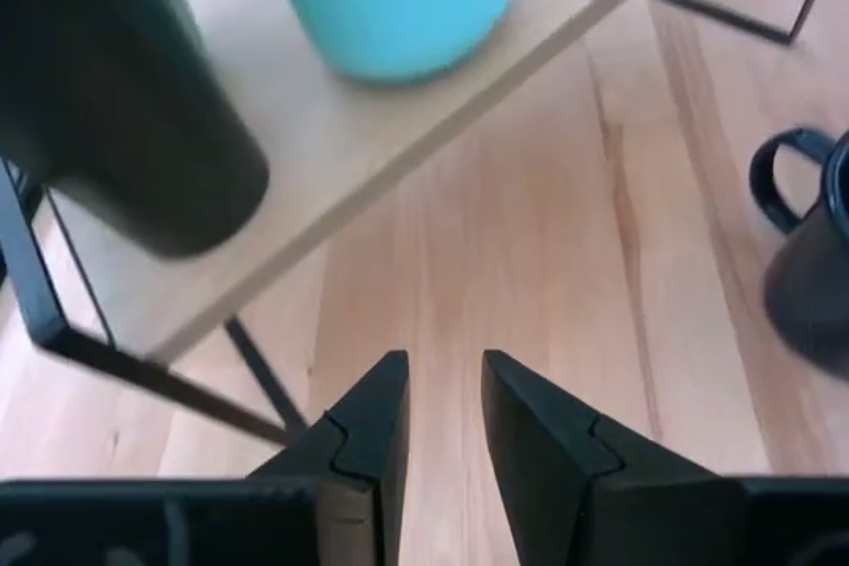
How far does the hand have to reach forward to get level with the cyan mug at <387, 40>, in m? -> roughly 0.09 m
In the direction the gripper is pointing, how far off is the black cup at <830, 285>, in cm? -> roughly 10 cm
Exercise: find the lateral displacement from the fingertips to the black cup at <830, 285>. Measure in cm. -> 17 cm to the right
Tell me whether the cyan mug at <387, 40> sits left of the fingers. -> yes
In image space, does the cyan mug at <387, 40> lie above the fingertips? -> yes
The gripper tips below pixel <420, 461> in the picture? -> no
